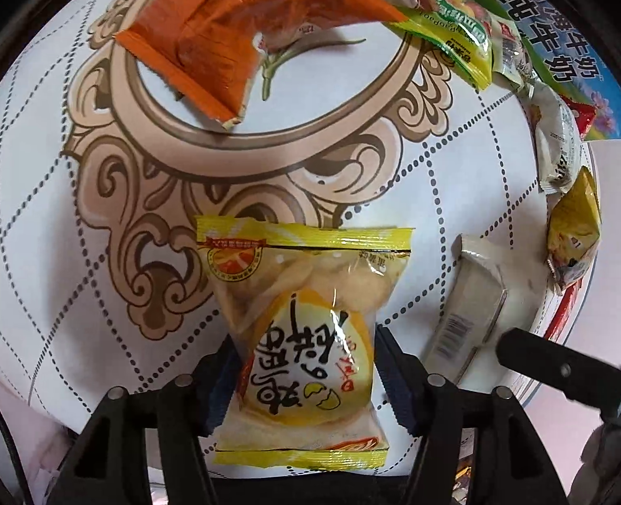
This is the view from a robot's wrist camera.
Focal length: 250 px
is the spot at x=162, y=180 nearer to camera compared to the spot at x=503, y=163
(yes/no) yes
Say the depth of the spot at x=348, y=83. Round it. 3 inches
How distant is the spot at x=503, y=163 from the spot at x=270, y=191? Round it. 5 inches
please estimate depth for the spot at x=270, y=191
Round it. 3 inches
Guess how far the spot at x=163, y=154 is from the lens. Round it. 3 inches
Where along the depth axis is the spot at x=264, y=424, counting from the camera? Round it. 3 inches
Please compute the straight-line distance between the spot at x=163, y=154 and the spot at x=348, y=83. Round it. 3 inches
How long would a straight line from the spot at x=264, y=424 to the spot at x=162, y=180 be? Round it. 4 inches
